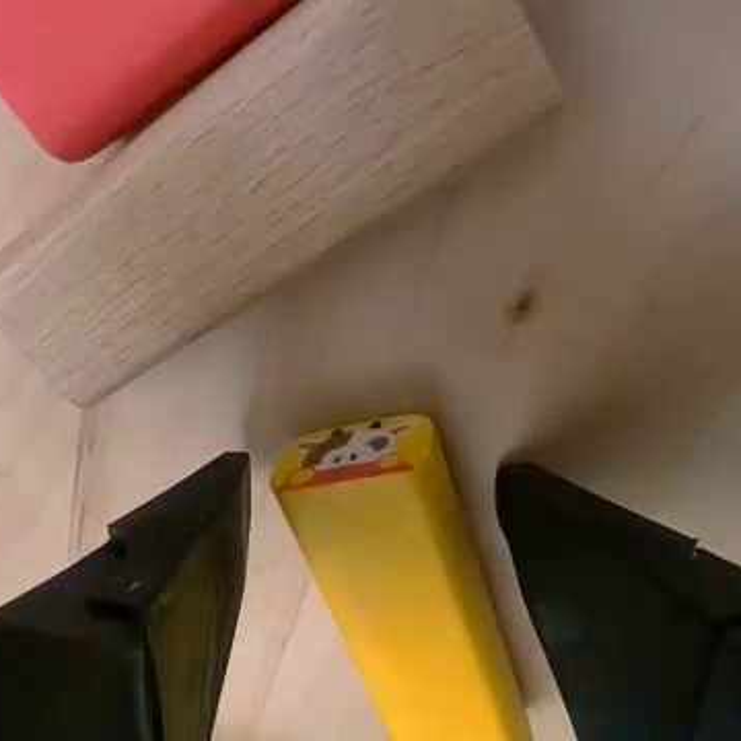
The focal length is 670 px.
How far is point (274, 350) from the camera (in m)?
0.093
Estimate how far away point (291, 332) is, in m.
0.091
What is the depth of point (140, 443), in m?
0.104
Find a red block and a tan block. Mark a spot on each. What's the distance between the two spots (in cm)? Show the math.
Red block: at (95, 60), depth: about 6.6 cm
Tan block: at (270, 186), depth: about 7.1 cm
Gap across the image: about 2.0 cm
Depth gap = 7.1 - 6.6 = 0.5 cm
Total distance = sqrt(gap across the image^2 + depth gap^2) = sqrt(2.0^2 + 0.5^2) = 2.1 cm
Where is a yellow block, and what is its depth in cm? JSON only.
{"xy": [392, 567], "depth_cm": 9.5}
